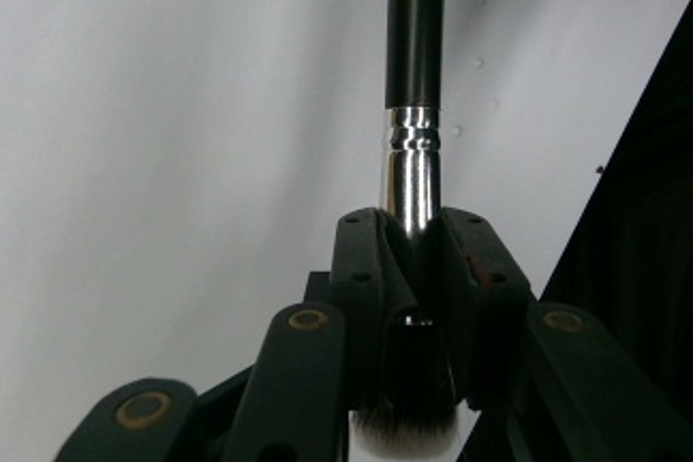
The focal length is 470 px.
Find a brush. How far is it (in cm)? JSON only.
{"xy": [409, 418], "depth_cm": 8.5}
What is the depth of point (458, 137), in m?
0.155
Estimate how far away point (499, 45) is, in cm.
15.0
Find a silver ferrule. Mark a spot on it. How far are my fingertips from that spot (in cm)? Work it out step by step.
Where the fingertips would meet: at (403, 256), depth ≈ 11.4 cm
Silver ferrule: at (409, 199), depth ≈ 8.5 cm
Ahead = object depth − fingertip depth = 8.5 − 11.4 = -2.9 cm
Right of the fingertips ≈ -0.1 cm
Down from the fingertips ≈ -1.2 cm
Straight-line distance = √(ahead² + right² + down²) = √((-2.9)² + (-0.1)² + (-1.2)²) = 3.1 cm
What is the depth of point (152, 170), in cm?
14.6
